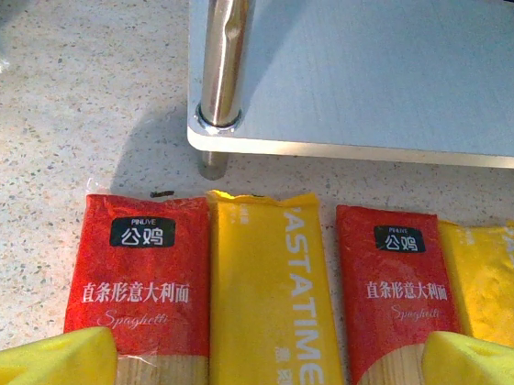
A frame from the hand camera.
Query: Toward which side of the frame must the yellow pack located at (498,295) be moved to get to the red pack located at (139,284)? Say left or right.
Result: left
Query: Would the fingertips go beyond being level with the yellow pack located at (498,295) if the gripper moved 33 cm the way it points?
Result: yes
